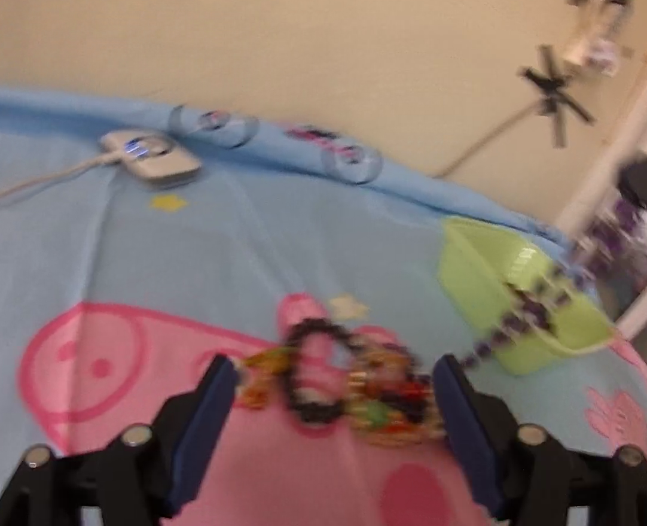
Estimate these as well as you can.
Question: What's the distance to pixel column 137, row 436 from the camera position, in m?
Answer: about 0.069 m

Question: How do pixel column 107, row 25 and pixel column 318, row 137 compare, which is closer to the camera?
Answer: pixel column 107, row 25

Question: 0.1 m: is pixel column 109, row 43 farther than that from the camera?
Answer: yes

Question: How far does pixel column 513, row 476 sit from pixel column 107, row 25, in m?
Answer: about 0.412 m

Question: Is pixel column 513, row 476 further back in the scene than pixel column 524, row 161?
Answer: no

